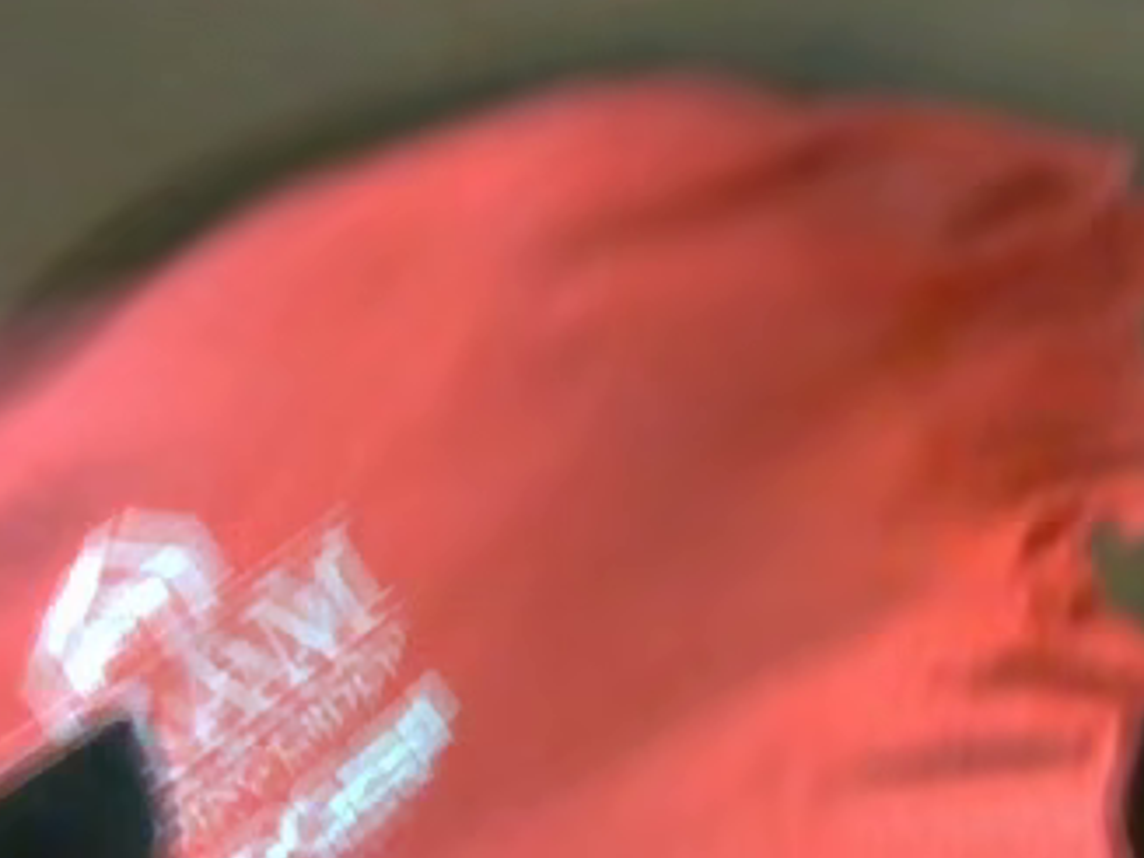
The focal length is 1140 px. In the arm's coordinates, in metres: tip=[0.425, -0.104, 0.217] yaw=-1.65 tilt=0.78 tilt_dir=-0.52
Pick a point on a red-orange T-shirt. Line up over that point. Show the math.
Red-orange T-shirt: pixel (547, 502)
Going straight down, the gripper lands at: (305, 679)
Offset right in the image ~ 0.065 m
Offset up in the image ~ 0.050 m
Image right, in the arm's axes = (cos(yaw), sin(yaw)) = (cos(-1.65), sin(-1.65)) = (-0.079, -0.997)
Image up, in the arm's axes = (-sin(yaw), cos(yaw)) = (0.997, -0.079)
Move = offset right * image right + offset up * image up = 0.065 * (-0.079, -0.997) + 0.050 * (0.997, -0.079) = (0.045, -0.069) m
New position = tip + move = (0.425, -0.104) + (0.045, -0.069) = (0.470, -0.173) m
Distance to move = sqrt(0.045**2 + (-0.069)**2) = 0.082 m
Lined up already (within 0.02 m)? 0.082 >= 0.02, so no
